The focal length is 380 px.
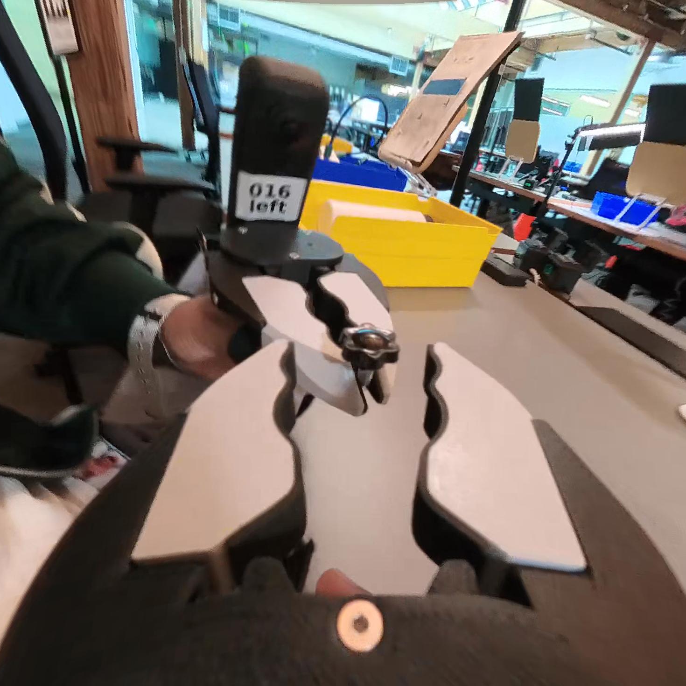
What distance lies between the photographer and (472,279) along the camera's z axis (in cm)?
61.9

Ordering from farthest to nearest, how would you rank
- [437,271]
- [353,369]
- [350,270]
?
[437,271]
[350,270]
[353,369]

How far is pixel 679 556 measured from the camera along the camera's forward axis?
0.788 ft

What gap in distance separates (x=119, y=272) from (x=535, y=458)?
29.8 centimetres

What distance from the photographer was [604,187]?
3087 mm

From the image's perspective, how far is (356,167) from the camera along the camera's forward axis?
861mm

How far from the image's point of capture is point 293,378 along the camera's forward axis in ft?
0.411

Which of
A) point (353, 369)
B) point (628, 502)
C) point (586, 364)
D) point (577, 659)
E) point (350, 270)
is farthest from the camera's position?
point (586, 364)

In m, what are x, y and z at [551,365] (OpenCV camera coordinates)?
(0.260, 0.029, 0.451)

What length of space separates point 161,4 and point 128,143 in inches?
227.35

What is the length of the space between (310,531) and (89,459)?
177 millimetres

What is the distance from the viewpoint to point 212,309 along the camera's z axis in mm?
229

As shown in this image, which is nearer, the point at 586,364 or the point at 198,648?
the point at 198,648

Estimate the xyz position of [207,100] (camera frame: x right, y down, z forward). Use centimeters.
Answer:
(-70.6, -128.1, 212.8)

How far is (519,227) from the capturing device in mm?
3738

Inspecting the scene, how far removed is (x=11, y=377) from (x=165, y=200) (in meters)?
0.794

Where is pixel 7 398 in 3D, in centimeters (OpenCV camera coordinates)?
(-102.0, 17.6, 120.0)

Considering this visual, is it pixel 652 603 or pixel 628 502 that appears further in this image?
pixel 628 502

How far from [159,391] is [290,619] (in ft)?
0.766

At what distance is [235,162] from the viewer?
0.208m

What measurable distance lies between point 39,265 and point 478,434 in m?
0.316

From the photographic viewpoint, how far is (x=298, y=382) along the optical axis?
15.5 cm
